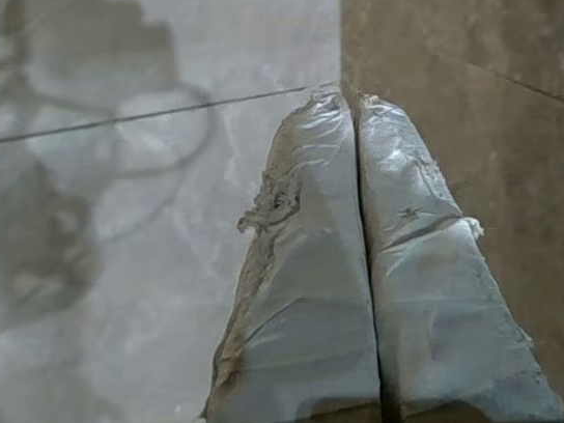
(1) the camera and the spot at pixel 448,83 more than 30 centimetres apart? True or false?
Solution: True
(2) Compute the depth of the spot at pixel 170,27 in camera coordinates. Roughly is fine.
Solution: Approximately 55 centimetres
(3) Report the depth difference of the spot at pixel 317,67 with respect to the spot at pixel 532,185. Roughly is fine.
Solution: Approximately 19 centimetres
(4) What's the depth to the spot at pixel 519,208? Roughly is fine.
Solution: Approximately 45 centimetres
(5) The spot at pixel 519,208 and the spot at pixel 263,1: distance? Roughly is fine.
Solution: Approximately 28 centimetres
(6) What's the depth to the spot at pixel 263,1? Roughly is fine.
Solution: Approximately 57 centimetres
